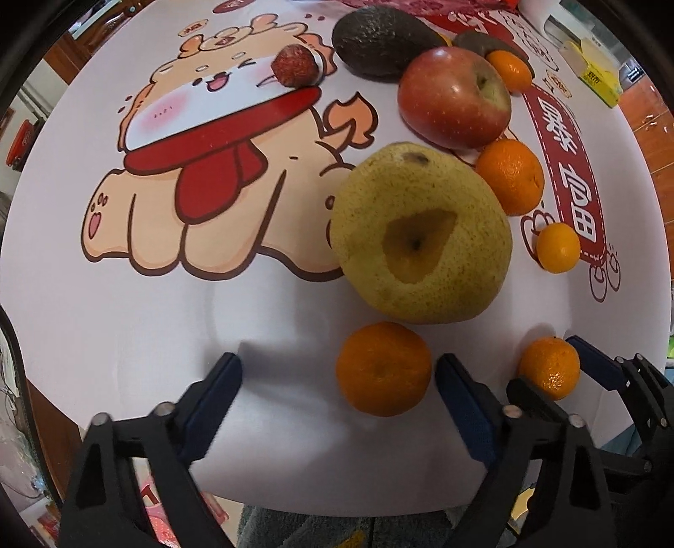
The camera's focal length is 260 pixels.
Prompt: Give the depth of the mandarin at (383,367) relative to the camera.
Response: 9.2 cm or so.

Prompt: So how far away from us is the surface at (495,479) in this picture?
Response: 4.0 cm.

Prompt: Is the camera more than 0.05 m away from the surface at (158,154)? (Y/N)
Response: Y

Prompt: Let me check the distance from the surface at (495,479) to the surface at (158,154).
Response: approx 22.3 cm

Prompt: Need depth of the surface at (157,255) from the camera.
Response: It's about 12.1 cm away.

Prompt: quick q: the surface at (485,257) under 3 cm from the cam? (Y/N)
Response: N

